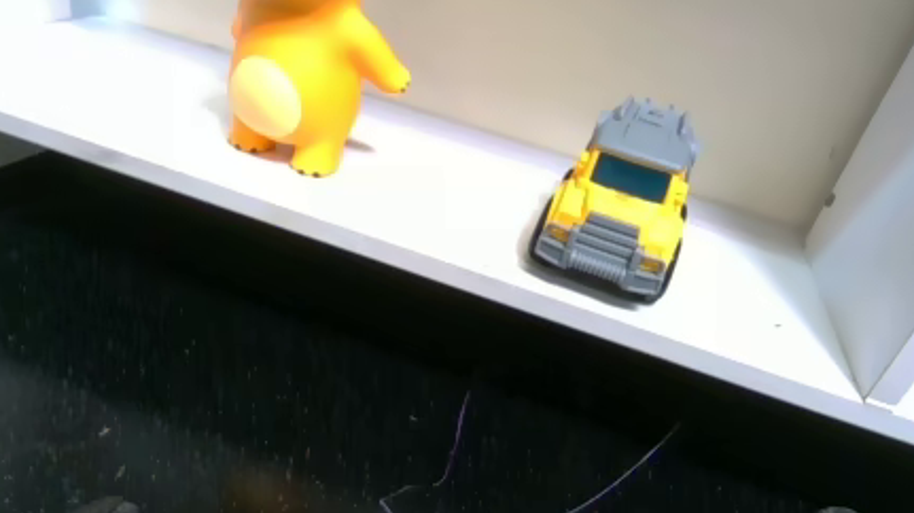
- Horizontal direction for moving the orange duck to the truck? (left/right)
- right
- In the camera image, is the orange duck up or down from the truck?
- up
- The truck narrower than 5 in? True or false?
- true
